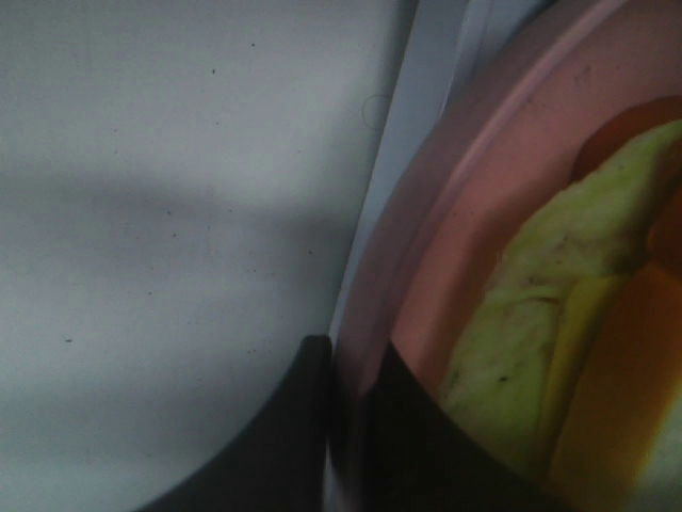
Estimate the camera's range to the sandwich at (x=533, y=309). (in mm) A rough figure will do. Say it as you would aloud.

one hundred seventeen millimetres

Between the surface at (x=275, y=400) and the surface at (x=137, y=233), which is nearer the lens?

the surface at (x=275, y=400)

please estimate depth for the surface at (x=306, y=238)
(in mm) A rough figure will do. Say it as you would aloud.

two hundred thirteen millimetres

Is the surface at (x=174, y=44) farther from the camera than the surface at (x=291, y=306), or is it the other way around?

the surface at (x=291, y=306)

Which is further off, the surface at (x=651, y=141) or the surface at (x=260, y=319)?

the surface at (x=260, y=319)

